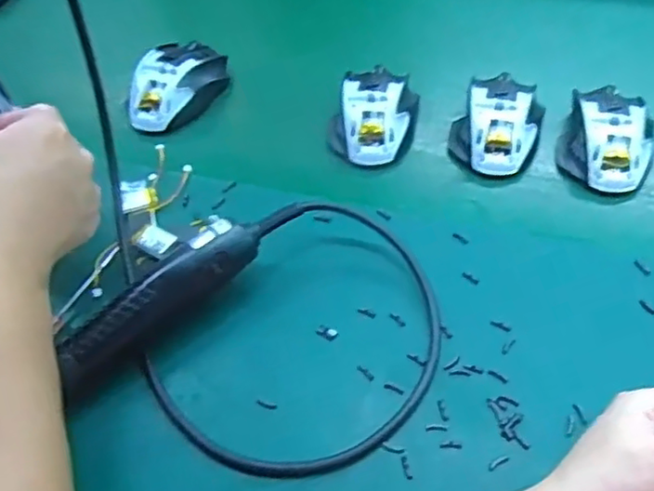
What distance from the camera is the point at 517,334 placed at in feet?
1.357

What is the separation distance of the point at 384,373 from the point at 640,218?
0.780 feet

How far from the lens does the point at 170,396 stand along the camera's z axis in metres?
0.403

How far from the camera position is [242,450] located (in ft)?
1.245

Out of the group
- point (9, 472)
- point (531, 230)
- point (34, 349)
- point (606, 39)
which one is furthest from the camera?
point (606, 39)

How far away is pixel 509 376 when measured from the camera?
0.396m

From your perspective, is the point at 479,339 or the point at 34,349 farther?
the point at 479,339

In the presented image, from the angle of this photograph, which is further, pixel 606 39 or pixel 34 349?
pixel 606 39

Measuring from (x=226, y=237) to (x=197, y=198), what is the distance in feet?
0.363

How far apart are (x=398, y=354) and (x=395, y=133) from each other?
0.204 m

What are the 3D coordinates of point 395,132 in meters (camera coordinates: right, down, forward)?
(0.058, -0.096, 0.530)

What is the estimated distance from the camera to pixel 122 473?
1.209 feet

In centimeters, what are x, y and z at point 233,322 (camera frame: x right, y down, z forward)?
(-6.4, 5.2, 43.1)

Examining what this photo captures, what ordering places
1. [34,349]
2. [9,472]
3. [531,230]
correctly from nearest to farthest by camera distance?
[9,472], [34,349], [531,230]

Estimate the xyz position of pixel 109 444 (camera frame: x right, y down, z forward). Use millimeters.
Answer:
(-128, 118, 376)

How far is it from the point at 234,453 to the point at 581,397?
0.217 m

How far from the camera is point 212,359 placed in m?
0.418

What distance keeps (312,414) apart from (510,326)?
145mm

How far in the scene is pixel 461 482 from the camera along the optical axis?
0.362m

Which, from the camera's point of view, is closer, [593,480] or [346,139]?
[593,480]

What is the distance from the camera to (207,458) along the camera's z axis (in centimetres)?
37.8

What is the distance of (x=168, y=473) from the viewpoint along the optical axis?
370 mm

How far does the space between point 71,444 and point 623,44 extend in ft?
2.244
